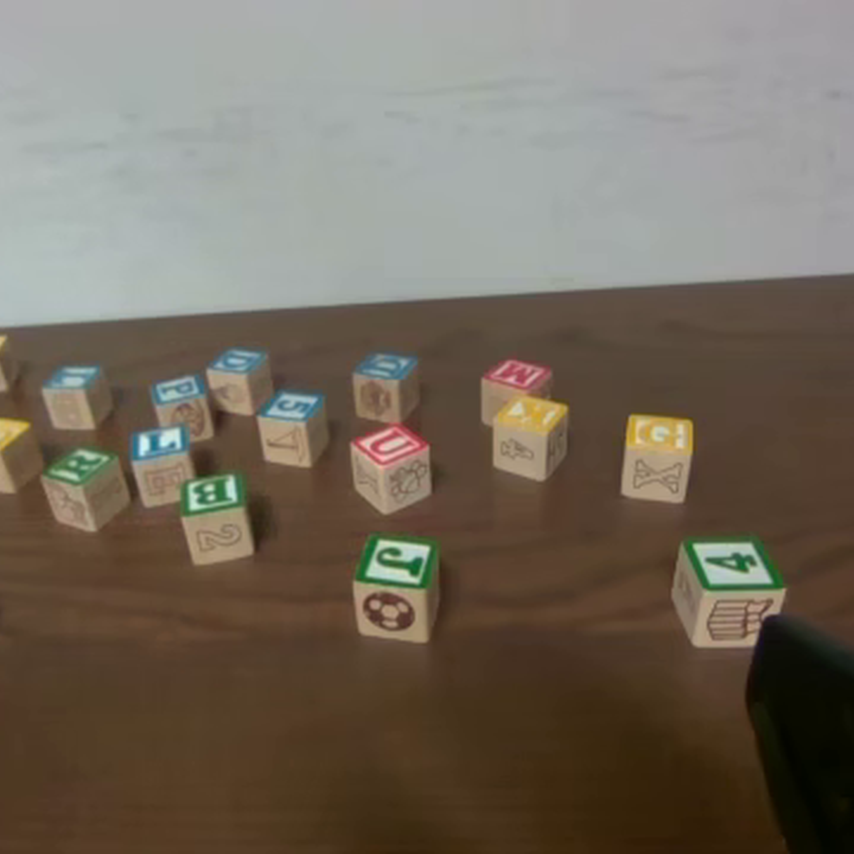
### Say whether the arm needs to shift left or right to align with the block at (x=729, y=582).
right

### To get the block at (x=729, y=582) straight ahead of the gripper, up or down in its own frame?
down

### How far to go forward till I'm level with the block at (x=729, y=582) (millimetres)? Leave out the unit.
167

